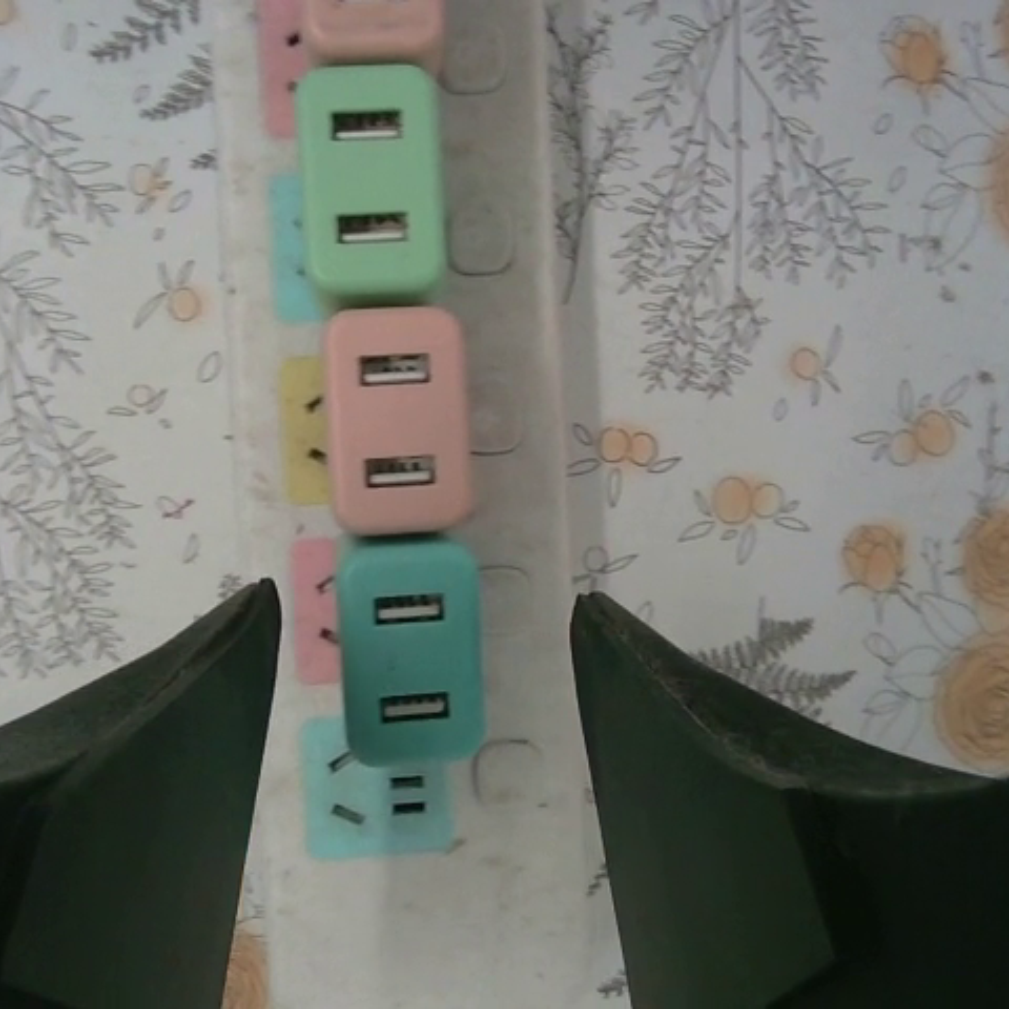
is the teal plug @ (413, 650) thinner than 0.05 m across
Write 1 for yes and 0 for no.
=> 1
How long is it, the teal plug @ (413, 650)?
=> roughly 0.040 m
Quick one: depth of the power strip @ (524, 421)?
=> roughly 0.194 m
How far are the teal plug @ (413, 650) and the power strip @ (524, 421) from each other?
=> roughly 0.070 m
